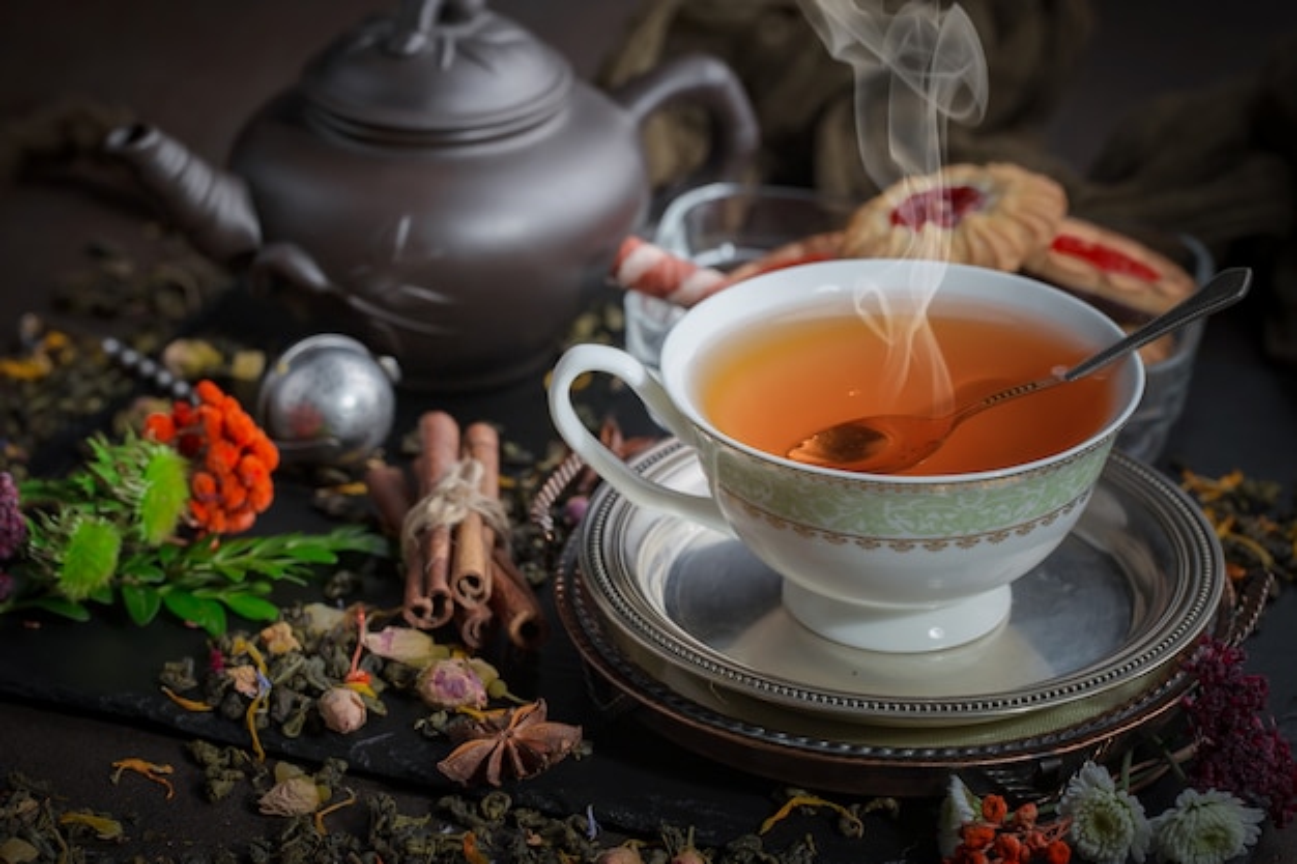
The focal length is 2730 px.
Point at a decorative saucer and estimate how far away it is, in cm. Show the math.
Pixel: (989, 678)
Opposite edges: (591, 616), (1213, 616)
Apparent size = 1213 − 591 = 622 px
Real size ≈ 14.5 cm
Depth = focal length × real size / apparent size = 2730 × 14.5 / 622 = 63.6 cm
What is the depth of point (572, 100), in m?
0.820
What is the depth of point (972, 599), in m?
0.634
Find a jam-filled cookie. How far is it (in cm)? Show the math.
Pixel: (960, 216)
Opposite edges: (846, 231), (1065, 206)
Apparent size = √((1065 − 846)² + (231 − 206)²) = 220 px
Real size ≈ 6.4 cm
Depth = focal length × real size / apparent size = 2730 × 6.4 / 220 = 79.4 cm
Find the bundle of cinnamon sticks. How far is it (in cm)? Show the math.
Pixel: (456, 535)
Opposite edges: (421, 417), (487, 639)
Apparent size = √((487 − 421)² + (639 − 417)²) = 232 px
Real size ≈ 5.9 cm
Depth = focal length × real size / apparent size = 2730 × 5.9 / 232 = 69.4 cm
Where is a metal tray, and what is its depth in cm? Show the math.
Pixel: (865, 746)
Opposite edges: (591, 690), (1169, 722)
Apparent size = √((1169 − 591)² + (722 − 690)²) = 579 px
Real size ≈ 12.7 cm
Depth = focal length × real size / apparent size = 2730 × 12.7 / 579 = 59.9 cm
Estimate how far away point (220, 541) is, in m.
0.725
